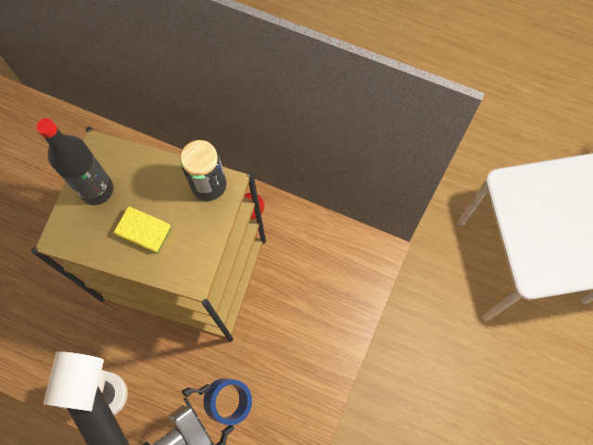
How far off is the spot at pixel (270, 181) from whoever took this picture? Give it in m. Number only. 2.54
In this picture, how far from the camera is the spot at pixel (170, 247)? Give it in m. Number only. 1.40
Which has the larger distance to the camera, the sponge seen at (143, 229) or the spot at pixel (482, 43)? spot at pixel (482, 43)
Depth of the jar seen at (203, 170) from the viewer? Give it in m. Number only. 1.29
